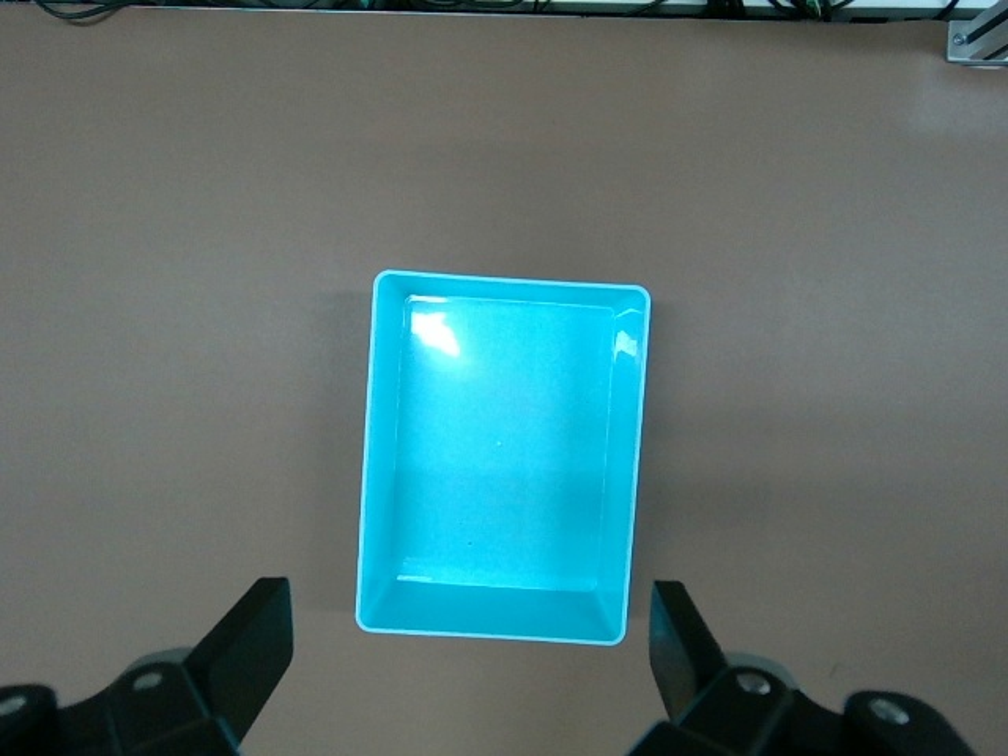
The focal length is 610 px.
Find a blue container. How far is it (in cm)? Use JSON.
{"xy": [506, 385], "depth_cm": 63.7}
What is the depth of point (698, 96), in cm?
62.9
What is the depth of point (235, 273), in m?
0.626
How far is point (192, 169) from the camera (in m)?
0.621
